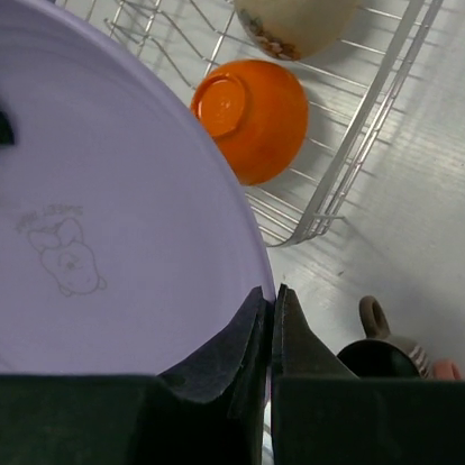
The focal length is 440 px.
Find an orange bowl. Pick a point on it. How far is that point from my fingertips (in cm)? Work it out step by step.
Where the fingertips would meet: pixel (273, 297), depth ≈ 14.9 cm
Orange bowl: pixel (252, 105), depth ≈ 36.0 cm
Ahead = object depth − fingertip depth = 36.0 − 14.9 = 21.1 cm
Right of the fingertips ≈ -2.5 cm
Down from the fingertips ≈ -13.1 cm
Total distance = √(ahead² + right² + down²) = √(21.1² + (-2.5)² + (-13.1)²) = 25.0 cm
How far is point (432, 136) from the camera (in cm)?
36.9
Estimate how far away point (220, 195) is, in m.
0.148
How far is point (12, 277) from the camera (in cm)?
19.6
